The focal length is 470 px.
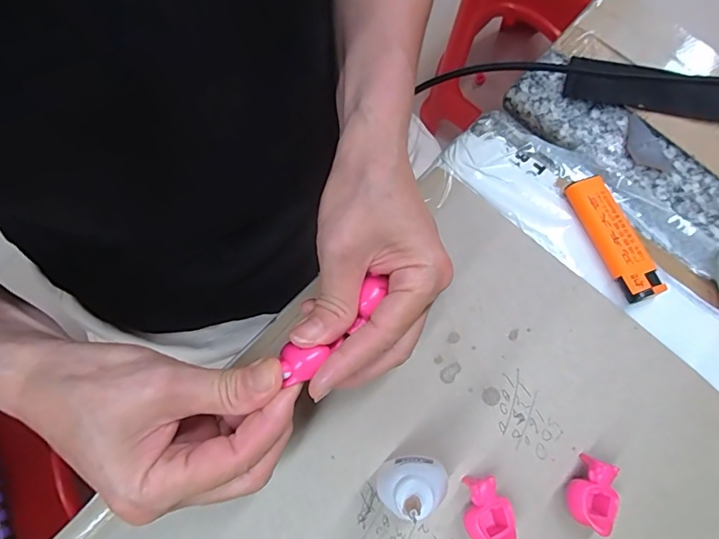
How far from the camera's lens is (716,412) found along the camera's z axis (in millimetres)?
248

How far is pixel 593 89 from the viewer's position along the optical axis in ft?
0.981

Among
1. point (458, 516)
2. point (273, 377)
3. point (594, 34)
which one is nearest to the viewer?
point (273, 377)

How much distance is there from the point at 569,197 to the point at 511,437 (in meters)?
0.150

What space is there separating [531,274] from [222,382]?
7.20 inches

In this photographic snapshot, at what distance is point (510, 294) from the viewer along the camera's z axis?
27.6 centimetres

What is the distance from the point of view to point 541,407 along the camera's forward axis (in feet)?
0.847

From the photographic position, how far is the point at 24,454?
1.743 ft

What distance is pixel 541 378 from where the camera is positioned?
26.3 centimetres

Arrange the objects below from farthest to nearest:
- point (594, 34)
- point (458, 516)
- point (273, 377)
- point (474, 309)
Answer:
point (594, 34) > point (474, 309) > point (458, 516) > point (273, 377)

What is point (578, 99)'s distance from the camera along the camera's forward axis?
30.6 centimetres

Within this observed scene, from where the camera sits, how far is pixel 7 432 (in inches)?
20.47

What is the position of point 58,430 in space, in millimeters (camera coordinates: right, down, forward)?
(-118, 63, 196)

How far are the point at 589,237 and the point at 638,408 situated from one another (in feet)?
0.334

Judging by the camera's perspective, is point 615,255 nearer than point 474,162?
Yes

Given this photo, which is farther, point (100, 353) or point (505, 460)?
point (505, 460)

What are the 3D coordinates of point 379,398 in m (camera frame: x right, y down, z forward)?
(0.012, 0.073, 0.267)

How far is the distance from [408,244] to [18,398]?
0.175 metres

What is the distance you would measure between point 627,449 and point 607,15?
284 mm

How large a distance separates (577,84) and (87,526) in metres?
0.385

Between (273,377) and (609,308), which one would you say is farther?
(609,308)

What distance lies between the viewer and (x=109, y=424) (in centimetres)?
19.4

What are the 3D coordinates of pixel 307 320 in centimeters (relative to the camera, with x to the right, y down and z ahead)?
(-2.3, 2.4, 22.0)
